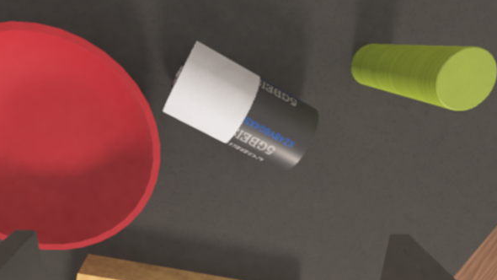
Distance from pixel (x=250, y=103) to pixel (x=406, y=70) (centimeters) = 5.7
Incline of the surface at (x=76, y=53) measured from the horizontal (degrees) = 52
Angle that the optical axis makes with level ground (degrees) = 73
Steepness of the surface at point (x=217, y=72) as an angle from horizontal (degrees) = 39
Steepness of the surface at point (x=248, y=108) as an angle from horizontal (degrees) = 14
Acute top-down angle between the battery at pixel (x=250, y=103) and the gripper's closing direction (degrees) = 27
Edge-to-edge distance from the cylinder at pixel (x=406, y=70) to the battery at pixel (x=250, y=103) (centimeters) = 2.6
